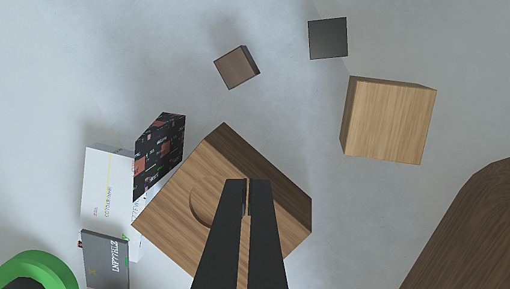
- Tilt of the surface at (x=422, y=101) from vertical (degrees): 90
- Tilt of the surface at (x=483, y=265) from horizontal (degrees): 90
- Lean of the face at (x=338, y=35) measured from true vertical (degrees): 90
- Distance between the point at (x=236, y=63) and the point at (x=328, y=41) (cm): 7.4
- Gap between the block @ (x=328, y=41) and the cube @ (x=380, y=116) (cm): 1.7
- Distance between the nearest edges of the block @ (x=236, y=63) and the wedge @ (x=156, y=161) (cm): 5.3
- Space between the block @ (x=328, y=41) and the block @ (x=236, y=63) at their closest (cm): 4.4
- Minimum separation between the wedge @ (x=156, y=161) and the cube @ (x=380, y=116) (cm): 14.0
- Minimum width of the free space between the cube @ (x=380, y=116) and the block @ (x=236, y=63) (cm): 7.6
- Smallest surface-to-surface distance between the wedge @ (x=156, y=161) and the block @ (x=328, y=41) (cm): 12.3
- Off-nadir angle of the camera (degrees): 16
